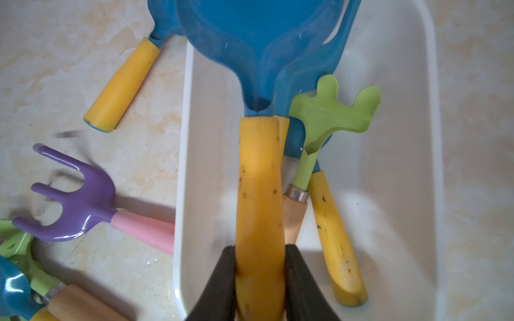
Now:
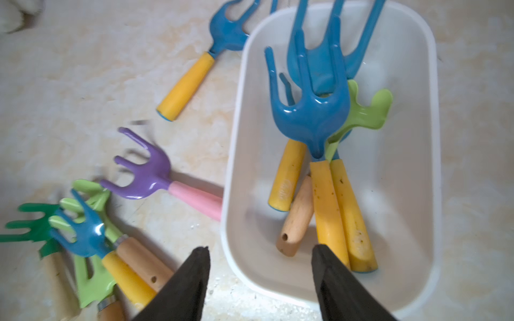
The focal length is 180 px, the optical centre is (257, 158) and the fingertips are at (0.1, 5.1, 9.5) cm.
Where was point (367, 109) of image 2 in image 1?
[350, 109]
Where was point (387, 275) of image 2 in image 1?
[380, 305]
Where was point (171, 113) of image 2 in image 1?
[105, 121]
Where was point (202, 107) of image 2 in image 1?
[149, 111]
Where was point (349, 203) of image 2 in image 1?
[333, 226]
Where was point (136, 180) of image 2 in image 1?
[66, 214]
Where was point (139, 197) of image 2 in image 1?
[71, 237]
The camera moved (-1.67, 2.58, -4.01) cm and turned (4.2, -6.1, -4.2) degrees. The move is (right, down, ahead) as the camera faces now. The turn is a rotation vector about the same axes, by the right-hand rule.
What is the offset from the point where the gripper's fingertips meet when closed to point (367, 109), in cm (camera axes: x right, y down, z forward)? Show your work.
Same point in image 1: (350, 109)
Lens distortion: small
Corrected for the turn = (350, 109) rotated by (-4.2, 6.1, 4.2) degrees = (377, 128)
Parallax in y = 128 − 109 = 19 px
Pixels from centre = 128 − 158 = -30 px
Depth = (focal length × move down − pixels from centre × move ahead) / parallax = (180 × 2.58 − (-30) × (-4.01)) / 19 = (464.4 − 120.3) / 19 = 344.1 / 19 = 18.1 cm
Right of the camera ≈ 11.0 cm
Down from the camera ≈ -4.6 cm
From the fingertips = (right, down, depth) − fingertips = (11.0, -4.6, 18.1) − (0.1, 5.1, 9.5) = (10.9, -9.7, 8.6) cm
Would the fingertips close on that exact spot? no
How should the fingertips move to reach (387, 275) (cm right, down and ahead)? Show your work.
Same point in image 1: (380, 305)
Lens distortion: small
Corrected for the turn = (380, 305) rotated by (-4.2, 6.1, 4.2) degrees = (407, 354)
Parallax in y = 354 − 275 = 79 px
Pixels from centre = 354 − 158 = 196 px
Depth = (focal length × move down − pixels from centre × move ahead) / parallax = (180 × 2.58 − 196 × (-4.01)) / 79 = (464.4 − (-785.96)) / 79 = 1250.36 / 79 = 15.8 cm
Right of the camera ≈ 11.4 cm
Down from the camera ≈ 9.6 cm
From the fingertips = (right, down, depth) − fingertips = (11.4, 9.6, 15.8) − (0.1, 5.1, 9.5) = (11.3, 4.5, 6.3) cm
Would the fingertips close on that exact spot? no
